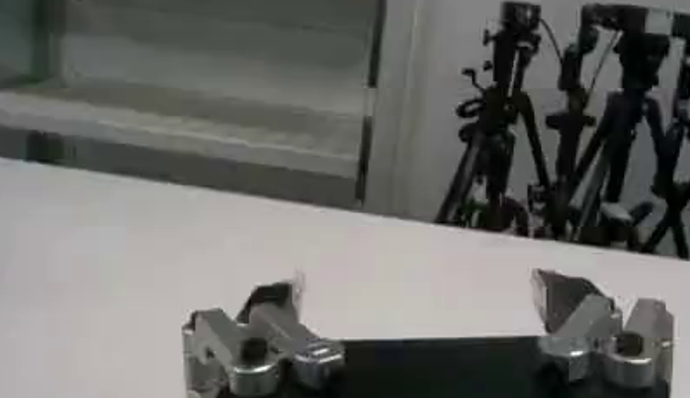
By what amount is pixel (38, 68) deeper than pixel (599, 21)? 49 cm
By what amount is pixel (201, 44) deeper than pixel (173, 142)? 32 cm
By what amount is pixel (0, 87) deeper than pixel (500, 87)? 28 cm
